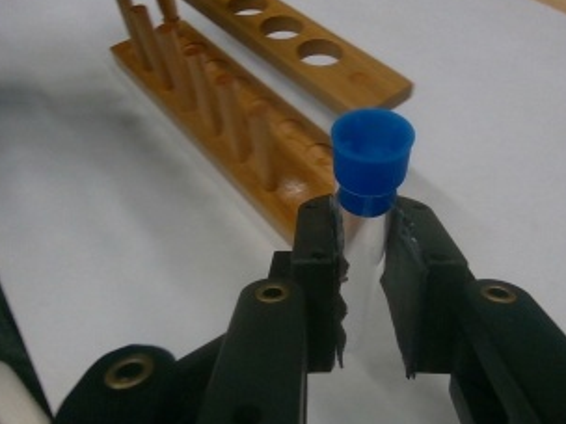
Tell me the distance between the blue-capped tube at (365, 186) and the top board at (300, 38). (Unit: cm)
15.5 cm
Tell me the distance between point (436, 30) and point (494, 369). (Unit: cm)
37.3 cm
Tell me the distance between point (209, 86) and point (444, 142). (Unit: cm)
16.0 cm
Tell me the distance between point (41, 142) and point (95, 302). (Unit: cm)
13.7 cm
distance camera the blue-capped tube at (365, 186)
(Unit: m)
0.069 m
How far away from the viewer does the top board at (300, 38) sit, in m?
0.200 m
